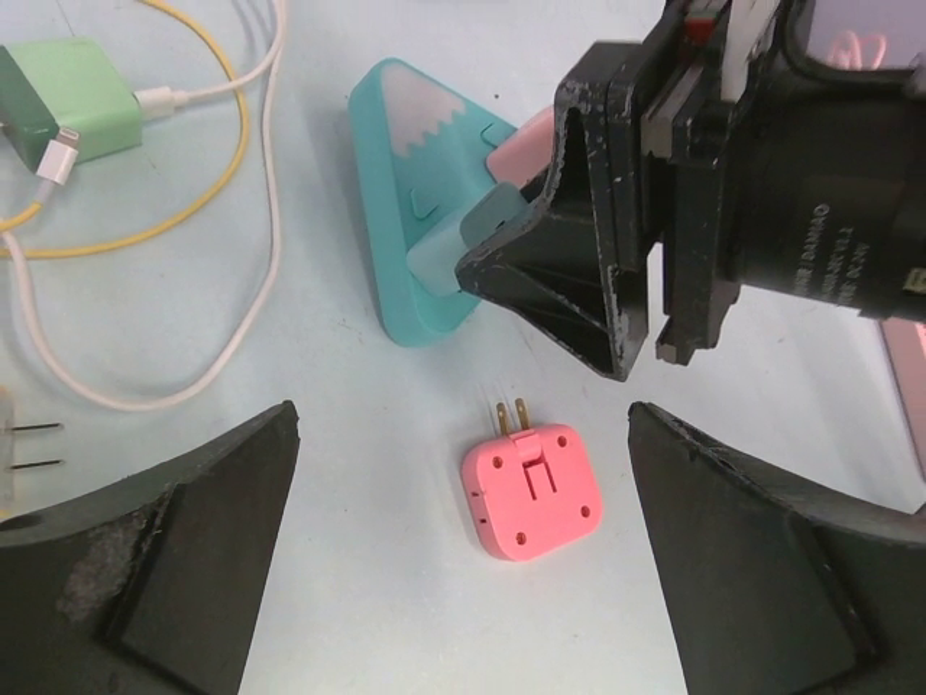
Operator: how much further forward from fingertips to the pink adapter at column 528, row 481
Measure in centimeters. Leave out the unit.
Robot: 4.2
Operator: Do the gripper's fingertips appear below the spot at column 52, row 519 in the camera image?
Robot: no
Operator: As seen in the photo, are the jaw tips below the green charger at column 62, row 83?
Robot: yes
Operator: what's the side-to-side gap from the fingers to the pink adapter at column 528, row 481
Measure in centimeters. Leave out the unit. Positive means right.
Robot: 3.1
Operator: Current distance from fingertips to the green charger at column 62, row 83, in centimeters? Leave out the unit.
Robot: 20.7
